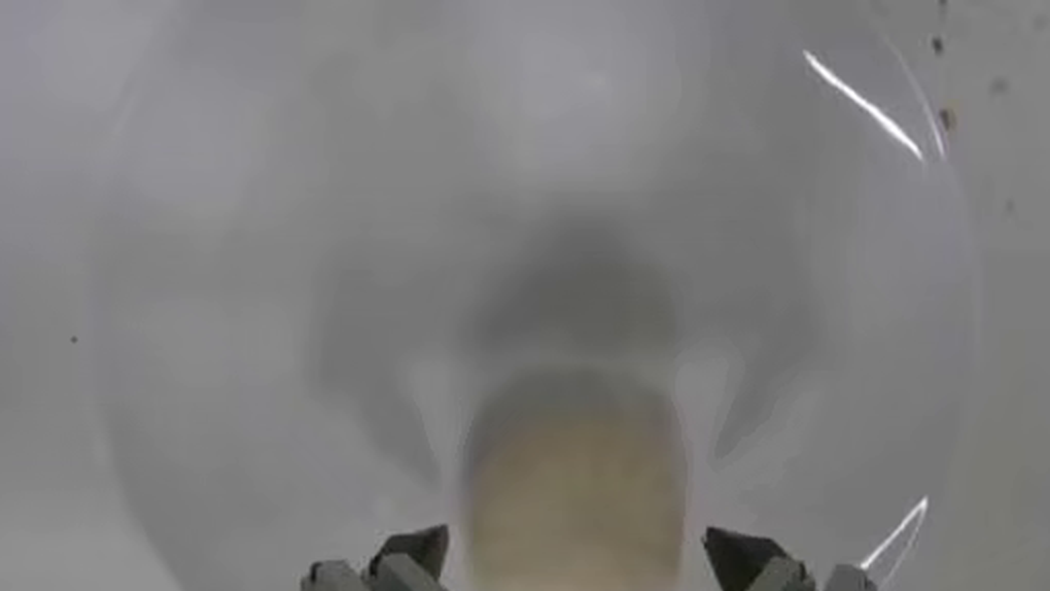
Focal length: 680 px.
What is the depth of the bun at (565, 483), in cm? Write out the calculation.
Real size ≈ 8.6 cm
Endpoints: (462, 483), (686, 483)
Apparent size = 686 − 462 = 224 px
Distance from the camera = focal length × real size ÷ apparent size = 680 × 8.6 ÷ 224 = 26.1 cm
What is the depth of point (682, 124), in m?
0.252
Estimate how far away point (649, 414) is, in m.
0.258
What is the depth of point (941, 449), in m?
0.272
